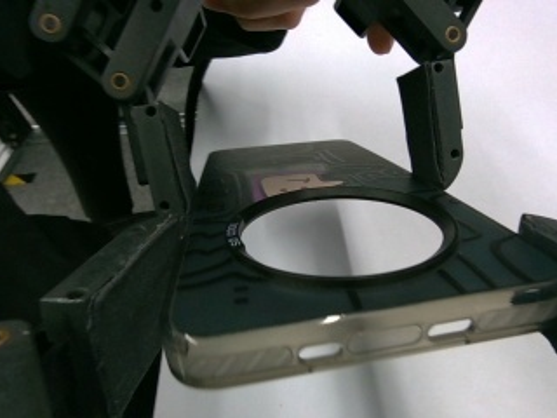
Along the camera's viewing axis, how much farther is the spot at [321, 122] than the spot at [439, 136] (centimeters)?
Approx. 17.6 cm
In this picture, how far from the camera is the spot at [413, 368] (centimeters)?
Approx. 16.5 cm
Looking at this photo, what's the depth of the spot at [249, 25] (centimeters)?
Approx. 17.5 cm
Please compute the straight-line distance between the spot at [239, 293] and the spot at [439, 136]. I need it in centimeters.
Approx. 8.4 cm
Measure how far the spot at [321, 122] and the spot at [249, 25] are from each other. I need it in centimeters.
Approx. 12.7 cm
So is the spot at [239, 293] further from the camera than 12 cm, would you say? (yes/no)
No
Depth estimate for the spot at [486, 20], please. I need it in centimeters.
Approx. 39.3 cm
